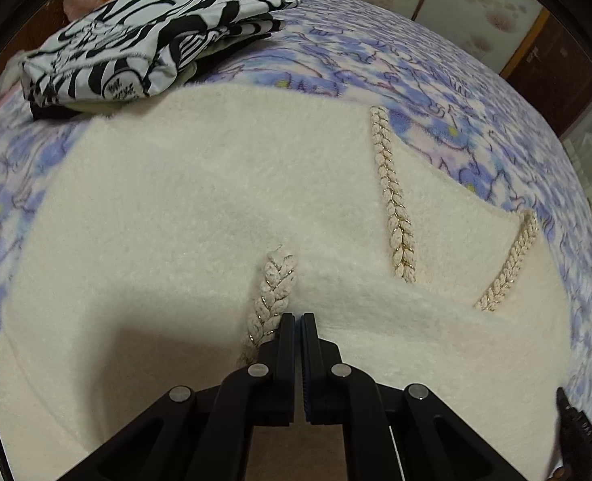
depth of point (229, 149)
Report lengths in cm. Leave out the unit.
14.0
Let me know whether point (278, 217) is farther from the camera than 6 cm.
yes
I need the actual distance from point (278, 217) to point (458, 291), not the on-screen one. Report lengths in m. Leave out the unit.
0.119
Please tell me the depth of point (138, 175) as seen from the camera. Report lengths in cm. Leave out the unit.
12.5
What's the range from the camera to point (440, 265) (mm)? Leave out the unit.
133
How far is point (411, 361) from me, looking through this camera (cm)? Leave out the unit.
12.0
